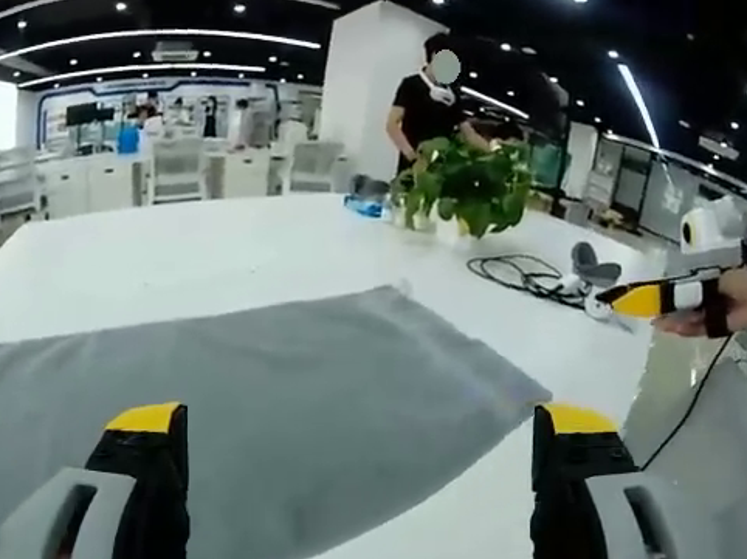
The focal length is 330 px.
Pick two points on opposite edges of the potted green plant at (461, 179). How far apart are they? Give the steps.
Physical span ≈ 22.1 cm
Edge pixels: (459, 229), (463, 140)
Apparent span = √((463 - 459)² + (229 - 140)²) = 89 px
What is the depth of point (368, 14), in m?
3.003
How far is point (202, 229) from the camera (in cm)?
73.8
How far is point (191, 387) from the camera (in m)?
0.290
